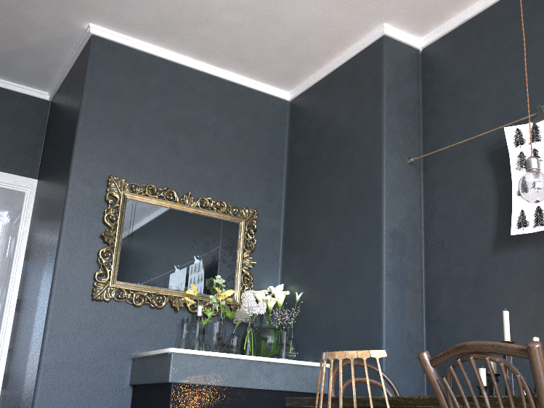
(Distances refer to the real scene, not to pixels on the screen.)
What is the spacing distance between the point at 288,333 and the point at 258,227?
2.86 ft

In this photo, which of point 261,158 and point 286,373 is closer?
point 286,373

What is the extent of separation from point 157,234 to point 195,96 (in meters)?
1.05

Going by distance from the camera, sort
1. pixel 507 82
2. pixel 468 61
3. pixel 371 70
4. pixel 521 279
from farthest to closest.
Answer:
pixel 371 70 > pixel 468 61 > pixel 507 82 > pixel 521 279

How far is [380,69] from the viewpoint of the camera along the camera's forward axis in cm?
395

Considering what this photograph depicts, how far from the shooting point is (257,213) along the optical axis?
14.6ft

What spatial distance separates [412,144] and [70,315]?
7.35ft

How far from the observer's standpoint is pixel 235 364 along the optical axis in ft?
11.4

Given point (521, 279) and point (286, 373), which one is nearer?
point (521, 279)

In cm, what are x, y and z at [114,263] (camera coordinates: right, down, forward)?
(-94, 35, 385)

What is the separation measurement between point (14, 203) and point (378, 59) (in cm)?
318

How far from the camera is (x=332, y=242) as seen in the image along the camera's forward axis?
158 inches

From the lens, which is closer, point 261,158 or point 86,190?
point 86,190

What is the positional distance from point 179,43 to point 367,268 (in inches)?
77.3

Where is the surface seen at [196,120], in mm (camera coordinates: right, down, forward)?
(-515, -567, 4434)

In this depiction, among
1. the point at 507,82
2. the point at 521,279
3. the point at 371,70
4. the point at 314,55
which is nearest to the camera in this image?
the point at 521,279

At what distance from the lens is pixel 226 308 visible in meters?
4.19

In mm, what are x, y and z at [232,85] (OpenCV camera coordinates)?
(-286, -852, 4660)

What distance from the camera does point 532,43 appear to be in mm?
3330

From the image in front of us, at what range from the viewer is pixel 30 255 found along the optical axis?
14.7 ft

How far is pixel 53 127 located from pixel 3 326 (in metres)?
1.46

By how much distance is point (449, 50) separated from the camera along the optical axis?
12.7 feet

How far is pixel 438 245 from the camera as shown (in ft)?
11.8
